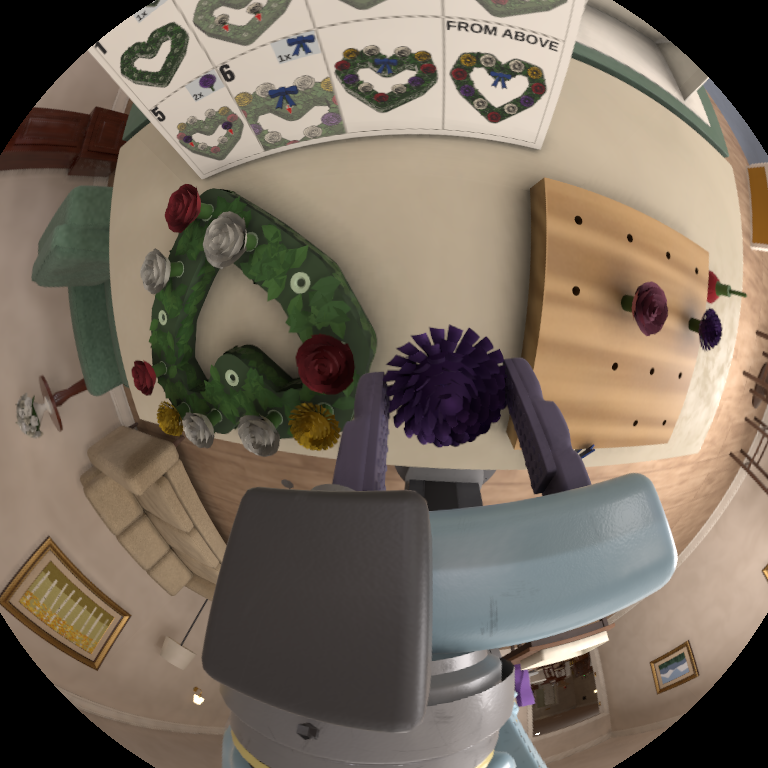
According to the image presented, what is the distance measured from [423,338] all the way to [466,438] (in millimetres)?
44

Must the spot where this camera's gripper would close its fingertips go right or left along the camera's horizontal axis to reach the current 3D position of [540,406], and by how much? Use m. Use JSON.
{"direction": "right", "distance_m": 0.052}

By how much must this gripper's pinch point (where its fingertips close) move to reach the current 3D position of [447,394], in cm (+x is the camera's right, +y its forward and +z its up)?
(2.1, -2.3, -0.4)

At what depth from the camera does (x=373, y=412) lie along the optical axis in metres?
0.097

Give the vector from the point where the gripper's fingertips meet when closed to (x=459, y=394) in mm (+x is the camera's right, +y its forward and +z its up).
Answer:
(26, -22, -4)

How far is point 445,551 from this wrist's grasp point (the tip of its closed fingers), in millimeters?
82

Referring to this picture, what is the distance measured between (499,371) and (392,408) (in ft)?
0.156

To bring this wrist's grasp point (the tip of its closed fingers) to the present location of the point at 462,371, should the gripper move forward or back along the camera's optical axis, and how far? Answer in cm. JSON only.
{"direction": "back", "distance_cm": 2.4}

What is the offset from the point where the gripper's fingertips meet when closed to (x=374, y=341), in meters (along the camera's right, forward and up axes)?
(-0.012, 0.149, 0.043)

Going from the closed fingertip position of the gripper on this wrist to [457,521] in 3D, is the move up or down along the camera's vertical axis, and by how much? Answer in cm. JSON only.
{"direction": "down", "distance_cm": 2.8}

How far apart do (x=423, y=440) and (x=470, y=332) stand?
4.9 cm

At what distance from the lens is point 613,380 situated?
22.7cm

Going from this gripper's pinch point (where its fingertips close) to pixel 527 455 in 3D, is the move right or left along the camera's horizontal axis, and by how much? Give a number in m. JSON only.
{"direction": "right", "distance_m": 0.048}

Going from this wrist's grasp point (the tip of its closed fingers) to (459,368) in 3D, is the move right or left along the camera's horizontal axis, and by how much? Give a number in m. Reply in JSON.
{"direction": "right", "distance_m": 0.025}

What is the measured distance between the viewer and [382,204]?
0.236 metres

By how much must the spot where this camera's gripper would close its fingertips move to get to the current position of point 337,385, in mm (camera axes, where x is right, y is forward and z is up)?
(-40, 101, -1)

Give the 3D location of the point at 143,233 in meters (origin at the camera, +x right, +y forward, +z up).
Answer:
(-0.401, 0.270, 0.251)

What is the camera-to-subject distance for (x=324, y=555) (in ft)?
0.098

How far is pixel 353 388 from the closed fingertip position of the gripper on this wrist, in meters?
0.152

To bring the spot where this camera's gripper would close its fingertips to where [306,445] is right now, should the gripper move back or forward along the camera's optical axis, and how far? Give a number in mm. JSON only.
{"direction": "forward", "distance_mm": 122}
